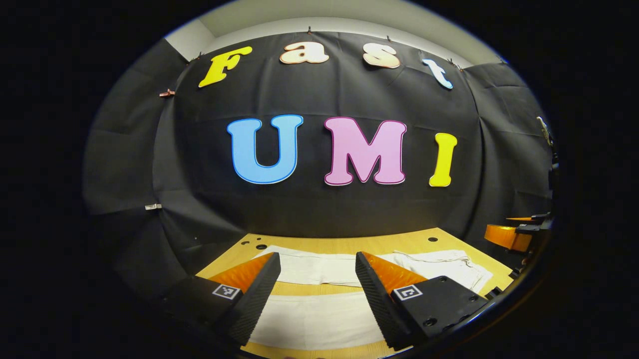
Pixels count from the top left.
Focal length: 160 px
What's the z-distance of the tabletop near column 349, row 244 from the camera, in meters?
0.689
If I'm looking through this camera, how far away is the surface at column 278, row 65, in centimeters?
54.1
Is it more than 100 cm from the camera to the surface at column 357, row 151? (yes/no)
No
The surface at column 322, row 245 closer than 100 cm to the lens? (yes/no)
Yes
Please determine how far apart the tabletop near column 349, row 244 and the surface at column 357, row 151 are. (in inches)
18.7
